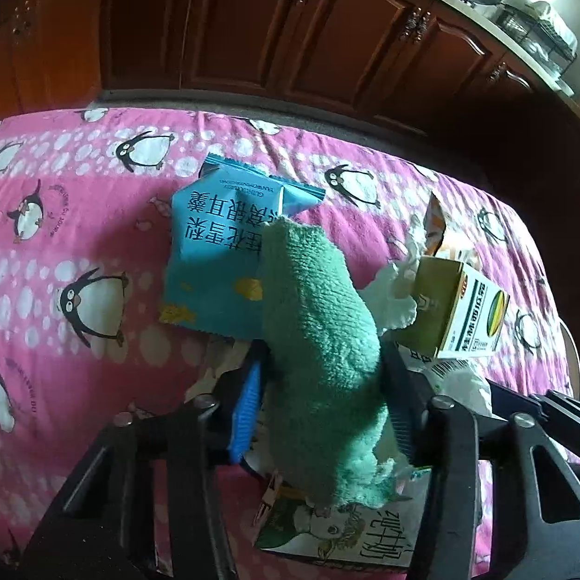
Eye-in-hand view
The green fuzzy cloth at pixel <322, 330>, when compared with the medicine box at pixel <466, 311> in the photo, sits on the left.
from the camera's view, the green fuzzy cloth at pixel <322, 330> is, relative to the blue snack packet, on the right.
